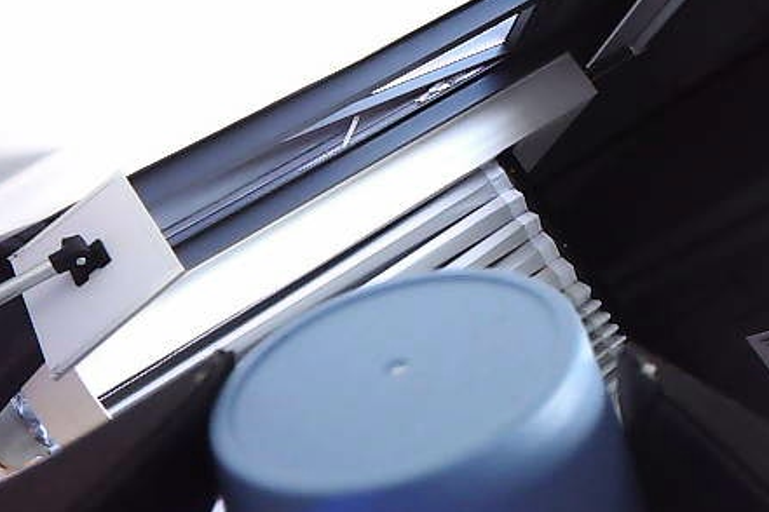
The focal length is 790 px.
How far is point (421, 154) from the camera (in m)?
2.848
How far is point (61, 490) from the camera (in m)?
0.086
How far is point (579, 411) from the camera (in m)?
0.102
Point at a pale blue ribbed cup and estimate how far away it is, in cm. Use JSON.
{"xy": [419, 450], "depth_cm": 9.5}
